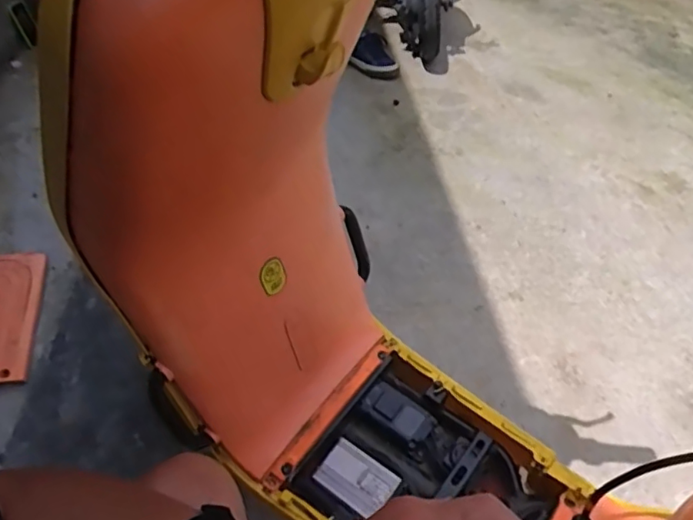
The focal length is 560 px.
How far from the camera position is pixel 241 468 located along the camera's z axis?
69.5cm

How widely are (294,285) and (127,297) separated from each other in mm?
199

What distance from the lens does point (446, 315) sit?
1210 millimetres

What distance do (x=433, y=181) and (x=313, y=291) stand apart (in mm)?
913

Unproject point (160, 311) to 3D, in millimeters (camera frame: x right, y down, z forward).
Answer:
(-185, 52, 545)

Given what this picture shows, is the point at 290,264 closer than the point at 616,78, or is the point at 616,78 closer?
the point at 290,264

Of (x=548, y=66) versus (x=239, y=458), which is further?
(x=548, y=66)

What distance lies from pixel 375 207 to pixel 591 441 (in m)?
0.714

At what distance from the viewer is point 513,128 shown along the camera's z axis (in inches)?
69.33

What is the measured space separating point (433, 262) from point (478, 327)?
0.658 ft

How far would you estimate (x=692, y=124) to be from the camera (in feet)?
6.085

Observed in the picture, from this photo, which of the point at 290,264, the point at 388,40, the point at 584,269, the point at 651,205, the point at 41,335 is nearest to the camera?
the point at 290,264

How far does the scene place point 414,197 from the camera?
1.466 m

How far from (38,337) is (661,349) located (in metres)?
1.293

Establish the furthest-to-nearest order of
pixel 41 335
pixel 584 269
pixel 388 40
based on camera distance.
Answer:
pixel 388 40 > pixel 584 269 > pixel 41 335

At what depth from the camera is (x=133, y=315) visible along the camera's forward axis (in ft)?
1.783

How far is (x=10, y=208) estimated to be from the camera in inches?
50.81

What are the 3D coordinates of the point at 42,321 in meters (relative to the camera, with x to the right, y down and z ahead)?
(-0.633, 0.129, 1.130)

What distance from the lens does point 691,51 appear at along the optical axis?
2260 mm

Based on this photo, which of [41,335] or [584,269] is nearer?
[41,335]

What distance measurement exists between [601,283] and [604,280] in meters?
0.014

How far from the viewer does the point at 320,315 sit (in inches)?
28.55

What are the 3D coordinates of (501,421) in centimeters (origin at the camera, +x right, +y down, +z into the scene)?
(20.4, 21.4, 75.3)
